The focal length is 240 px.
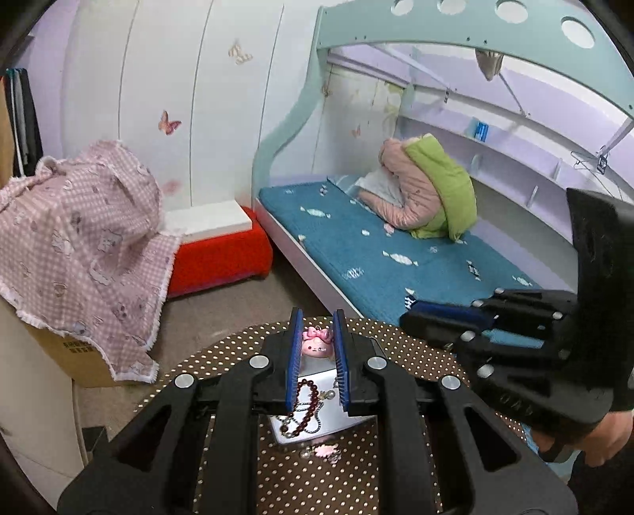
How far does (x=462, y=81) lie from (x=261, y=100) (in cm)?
138.8

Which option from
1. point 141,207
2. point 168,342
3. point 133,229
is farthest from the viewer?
point 168,342

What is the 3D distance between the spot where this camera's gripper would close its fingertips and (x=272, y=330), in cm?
23.1

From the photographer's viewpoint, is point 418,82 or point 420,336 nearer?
point 420,336

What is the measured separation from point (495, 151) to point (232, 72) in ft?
5.278

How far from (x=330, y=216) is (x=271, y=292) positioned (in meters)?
0.538

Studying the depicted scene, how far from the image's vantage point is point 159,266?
0.918 metres

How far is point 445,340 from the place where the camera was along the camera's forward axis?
0.393 feet

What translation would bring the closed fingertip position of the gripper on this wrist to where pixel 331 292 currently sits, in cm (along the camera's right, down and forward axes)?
(5.6, 10.9, 78.8)

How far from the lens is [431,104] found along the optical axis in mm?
1444

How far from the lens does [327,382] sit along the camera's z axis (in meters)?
0.283

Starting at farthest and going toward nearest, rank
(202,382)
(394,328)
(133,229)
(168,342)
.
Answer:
(168,342) → (133,229) → (394,328) → (202,382)

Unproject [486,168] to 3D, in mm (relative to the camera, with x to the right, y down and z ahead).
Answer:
(1102, -562, 1229)

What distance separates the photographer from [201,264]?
110.7 centimetres

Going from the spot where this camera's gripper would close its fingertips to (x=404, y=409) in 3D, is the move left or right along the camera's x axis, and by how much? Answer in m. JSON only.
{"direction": "right", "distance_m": 0.025}

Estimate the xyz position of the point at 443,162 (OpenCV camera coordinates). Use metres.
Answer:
(0.718, -0.527, 1.171)

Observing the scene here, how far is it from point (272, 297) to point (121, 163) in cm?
102.7

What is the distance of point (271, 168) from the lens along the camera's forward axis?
1.398 meters

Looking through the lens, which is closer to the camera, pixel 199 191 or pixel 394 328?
pixel 394 328

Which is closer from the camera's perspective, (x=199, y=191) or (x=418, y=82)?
(x=199, y=191)

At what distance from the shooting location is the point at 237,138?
1.183 m

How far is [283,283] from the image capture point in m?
1.429

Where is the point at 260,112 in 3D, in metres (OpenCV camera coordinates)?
(-0.314, -0.792, 1.159)

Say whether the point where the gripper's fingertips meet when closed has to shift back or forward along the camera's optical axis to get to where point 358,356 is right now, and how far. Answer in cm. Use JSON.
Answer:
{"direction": "back", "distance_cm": 4.5}

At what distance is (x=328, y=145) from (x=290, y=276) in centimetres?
90.2

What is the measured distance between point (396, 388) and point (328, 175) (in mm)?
1715

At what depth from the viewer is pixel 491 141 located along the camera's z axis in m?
1.152
